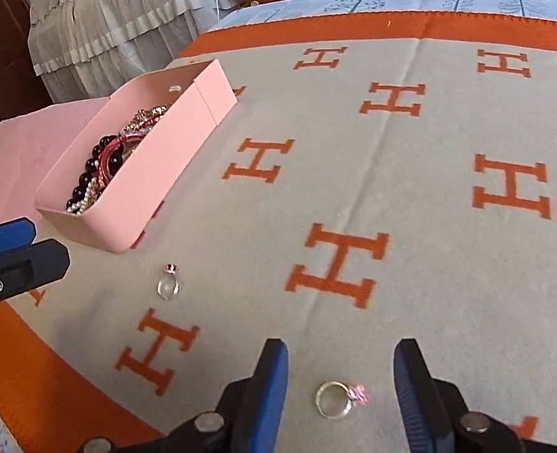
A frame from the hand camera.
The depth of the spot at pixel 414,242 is 0.19 m.
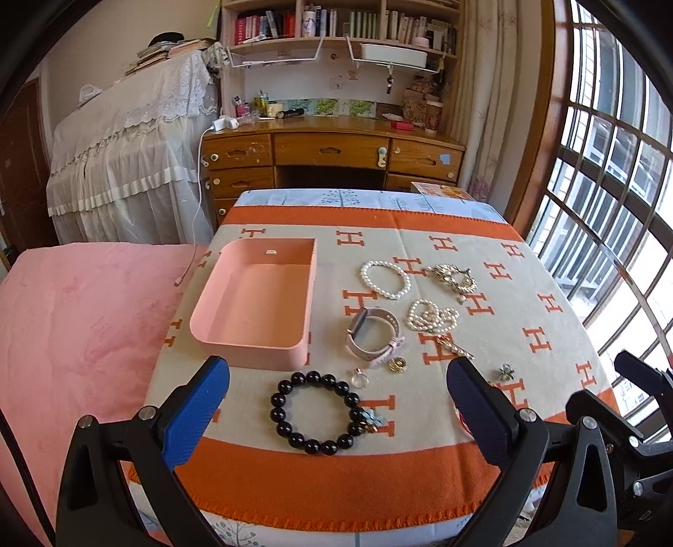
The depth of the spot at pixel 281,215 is 0.49 m.
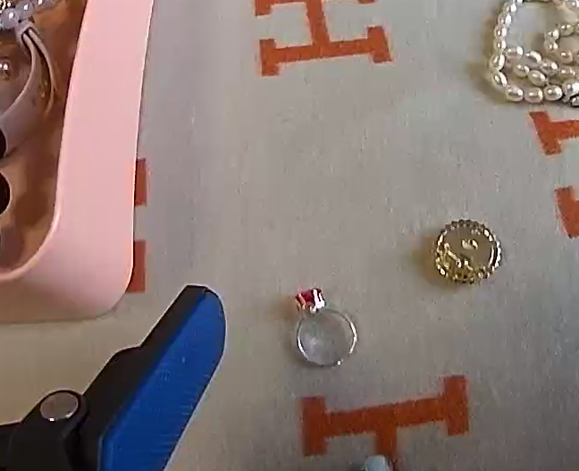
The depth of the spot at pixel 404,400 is 0.14 m.
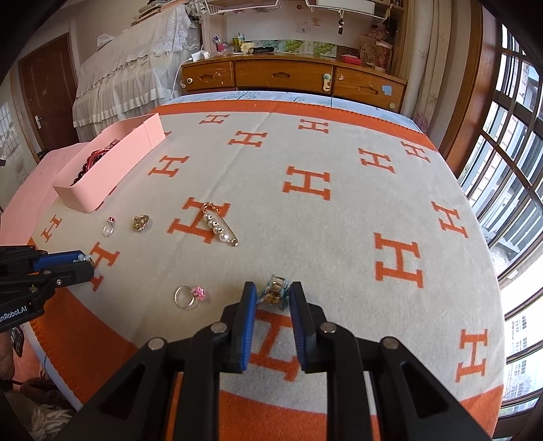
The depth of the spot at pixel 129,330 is 0.11 m.
